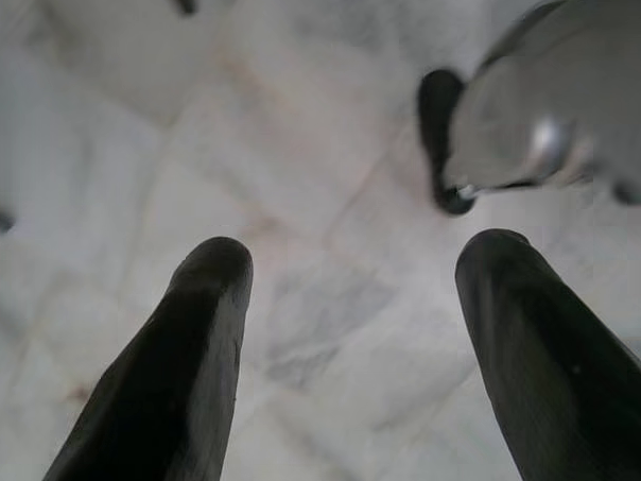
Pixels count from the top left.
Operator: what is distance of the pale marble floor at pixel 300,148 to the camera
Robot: 577 millimetres
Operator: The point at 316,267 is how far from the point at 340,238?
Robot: 55 millimetres
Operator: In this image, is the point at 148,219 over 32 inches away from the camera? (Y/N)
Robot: N
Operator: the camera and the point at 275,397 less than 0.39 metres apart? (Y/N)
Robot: N
